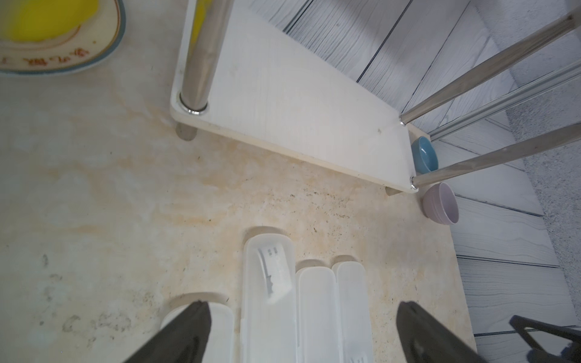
What left-right and up-down translation of the end effector aligns it with the plate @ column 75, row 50, leaving depth alone? Roughly is fine.
Left by 0.23 m, up by 0.12 m.
How much further along its pointing direction must the tool tip go to reach the level of the plate? Roughly is fine.
0.19 m.
